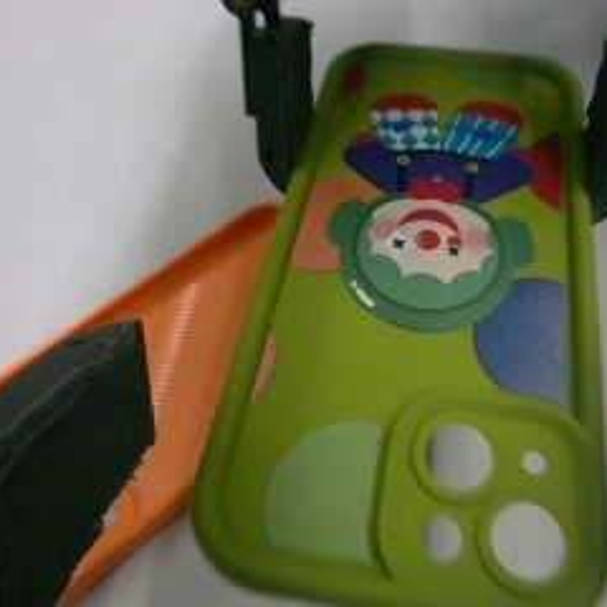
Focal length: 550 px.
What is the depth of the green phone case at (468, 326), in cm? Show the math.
Physical size ≈ 6.4 cm
Edges: (246, 326), (595, 326)
Size in pixels = 595 − 246 = 349 px
Depth = focal length × physical size ÷ size in pixels = 550 × 6.4 ÷ 349 = 10.1 cm
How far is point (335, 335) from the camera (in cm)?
10.1
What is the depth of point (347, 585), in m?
0.078
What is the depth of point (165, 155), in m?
0.246
